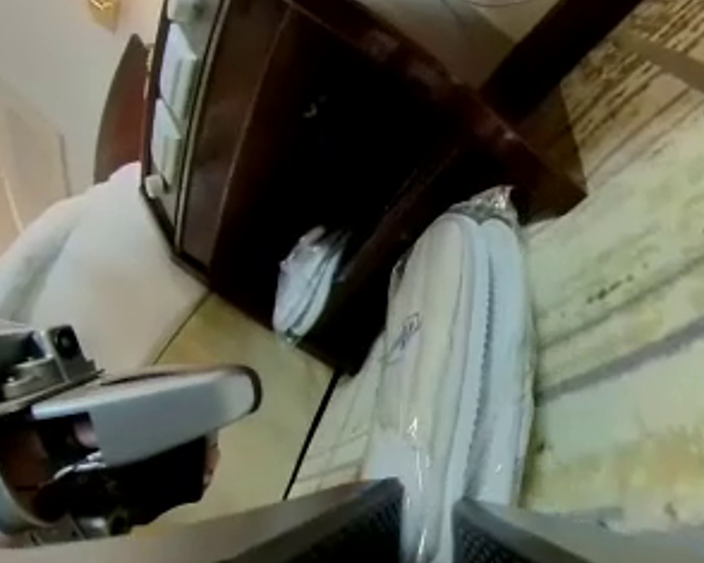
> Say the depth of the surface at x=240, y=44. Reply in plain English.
I'd estimate 12.8 in.
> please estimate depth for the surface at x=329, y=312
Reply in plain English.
That's 20.5 in.
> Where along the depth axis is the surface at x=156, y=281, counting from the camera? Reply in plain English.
About 24.8 in.
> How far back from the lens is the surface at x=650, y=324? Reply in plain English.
About 5.6 in.
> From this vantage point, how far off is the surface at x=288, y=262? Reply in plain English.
About 23.1 in from the camera.
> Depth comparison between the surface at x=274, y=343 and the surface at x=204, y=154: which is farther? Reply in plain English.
The surface at x=274, y=343 sits farther back.
